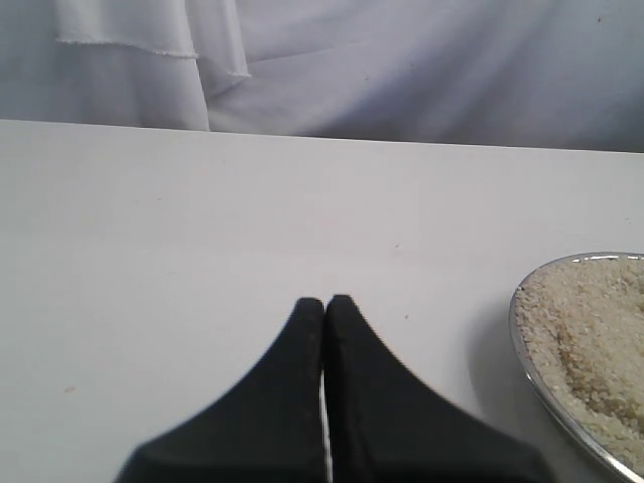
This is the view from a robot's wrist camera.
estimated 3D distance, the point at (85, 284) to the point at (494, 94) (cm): 61
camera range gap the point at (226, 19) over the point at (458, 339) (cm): 29
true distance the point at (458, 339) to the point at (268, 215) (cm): 22
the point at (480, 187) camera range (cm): 55
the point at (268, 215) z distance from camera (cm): 49
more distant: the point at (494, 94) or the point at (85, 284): point at (494, 94)
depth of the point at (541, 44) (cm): 69
